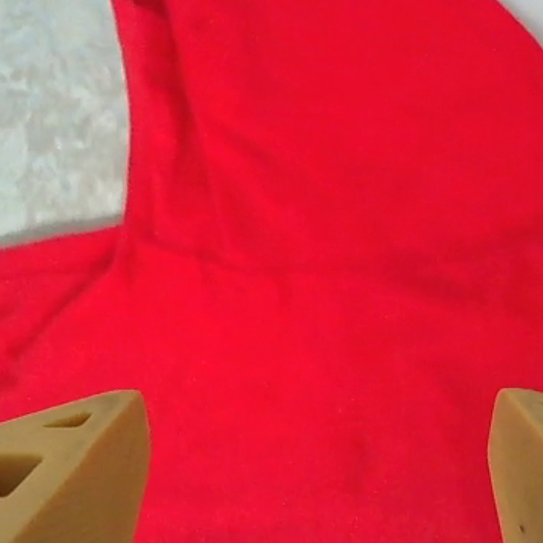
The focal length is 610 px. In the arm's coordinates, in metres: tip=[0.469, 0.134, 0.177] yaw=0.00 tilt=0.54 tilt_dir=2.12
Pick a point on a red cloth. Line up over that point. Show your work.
Red cloth: at (385, 226)
Spot straight below the gripper: (438, 278)
Error right in the picture ≈ -0.022 m
Error up in the picture ≈ 0.021 m
Picture right, in the arm's axes = (cos(yaw), sin(yaw)) = (cos(0.00), sin(0.00)) = (1.000, 0.000)
Picture up, in the arm's axes = (-sin(yaw), cos(yaw)) = (0.000, 1.000)
Move = error right * picture right + error up * picture up = -0.022 * (1.000, 0.000) + 0.021 * (0.000, 1.000) = (-0.022, 0.021) m
New position = tip + move = (0.469, 0.134) + (-0.022, 0.021) = (0.447, 0.155) m
Length of the move = sqrt((-0.022)^2 + 0.021^2) = 0.030 m
Lined up before the move (within 0.02 m)? 0.030 >= 0.02, so no
